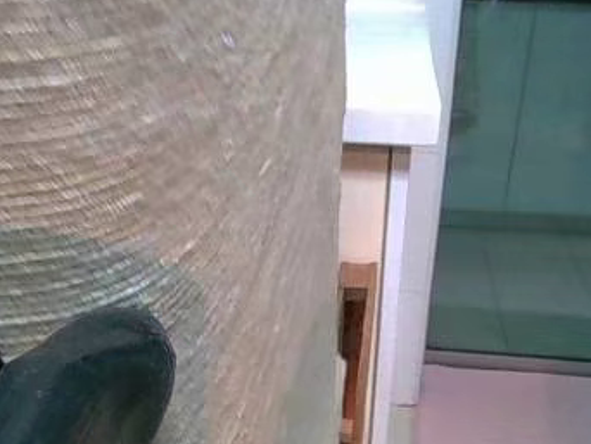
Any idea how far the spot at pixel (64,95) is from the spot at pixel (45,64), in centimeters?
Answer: 0.4 cm
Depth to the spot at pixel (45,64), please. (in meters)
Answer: 0.082 m
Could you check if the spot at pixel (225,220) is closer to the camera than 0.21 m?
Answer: Yes
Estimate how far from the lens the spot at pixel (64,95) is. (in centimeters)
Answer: 8.5 cm
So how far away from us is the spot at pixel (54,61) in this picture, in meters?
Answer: 0.083 m
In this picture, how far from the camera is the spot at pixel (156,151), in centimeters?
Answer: 10.3 cm
